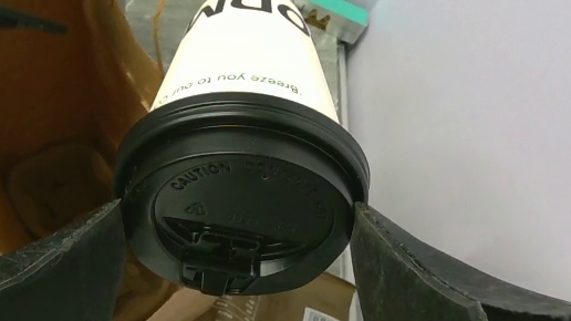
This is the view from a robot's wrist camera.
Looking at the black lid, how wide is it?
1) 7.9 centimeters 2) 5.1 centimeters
1)
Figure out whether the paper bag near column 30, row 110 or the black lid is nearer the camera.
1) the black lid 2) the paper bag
1)
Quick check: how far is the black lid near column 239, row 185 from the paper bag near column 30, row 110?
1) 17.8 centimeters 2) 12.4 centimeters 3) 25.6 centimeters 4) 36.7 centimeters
4)
